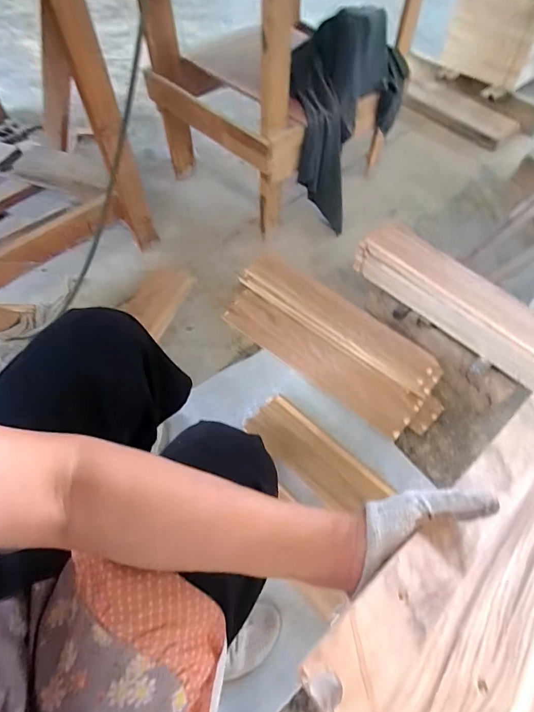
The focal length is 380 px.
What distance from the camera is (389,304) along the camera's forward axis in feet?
3.285

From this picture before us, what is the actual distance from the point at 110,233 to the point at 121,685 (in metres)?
1.179

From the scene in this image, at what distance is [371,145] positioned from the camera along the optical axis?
53.00 inches

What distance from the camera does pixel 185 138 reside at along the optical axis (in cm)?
120.4

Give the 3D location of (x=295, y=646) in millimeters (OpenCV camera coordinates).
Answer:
(51, 504, 610)

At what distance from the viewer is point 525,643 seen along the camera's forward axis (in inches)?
9.02

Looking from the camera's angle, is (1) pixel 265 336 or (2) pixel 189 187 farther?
(2) pixel 189 187

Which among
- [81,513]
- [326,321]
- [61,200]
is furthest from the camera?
[61,200]

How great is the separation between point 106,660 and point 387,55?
1410mm

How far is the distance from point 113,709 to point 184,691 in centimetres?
5.3

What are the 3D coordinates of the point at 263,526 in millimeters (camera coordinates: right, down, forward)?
(-1, 130, 278)

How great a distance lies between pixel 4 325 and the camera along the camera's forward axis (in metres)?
0.975

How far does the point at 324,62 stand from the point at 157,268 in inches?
27.86

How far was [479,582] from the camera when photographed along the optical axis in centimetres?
25.3

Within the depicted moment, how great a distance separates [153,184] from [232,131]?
1.594 feet

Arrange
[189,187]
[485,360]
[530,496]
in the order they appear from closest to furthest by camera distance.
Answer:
[530,496], [485,360], [189,187]

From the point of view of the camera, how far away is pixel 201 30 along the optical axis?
218.5 cm

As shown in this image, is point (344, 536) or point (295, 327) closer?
point (344, 536)

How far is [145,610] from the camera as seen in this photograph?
0.908 feet

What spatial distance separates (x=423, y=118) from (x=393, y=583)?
5.590 ft

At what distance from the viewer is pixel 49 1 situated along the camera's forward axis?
2.527 feet

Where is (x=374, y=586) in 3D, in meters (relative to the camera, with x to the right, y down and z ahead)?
(0.072, 0.154, 0.235)
